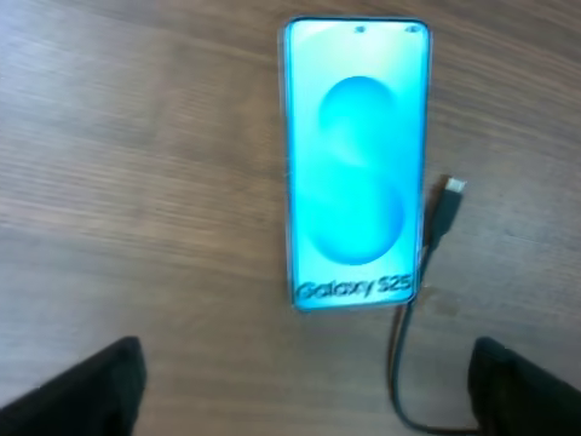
Judge whether the spot at column 160, row 252 lies more than 0.1 meters away from the camera. True or false? True
Any idea how far the spot at column 160, row 252 is from the spot at column 157, row 345? In m, please. Leave out the unit. 0.052
Find the distance between the spot at column 156, row 354 and the camera. In m, please. Leave out the unit. 0.213
Tell me the distance from the camera to the spot at column 157, row 345. In m, please. Leave out the unit. 0.211
For this image, determine the depth of the spot at column 309, row 217. In m, please. Leave out the unit. 0.197
Please report the distance between the lens and the spot at column 24, row 216. In m, please. Leave out the unit. 0.186
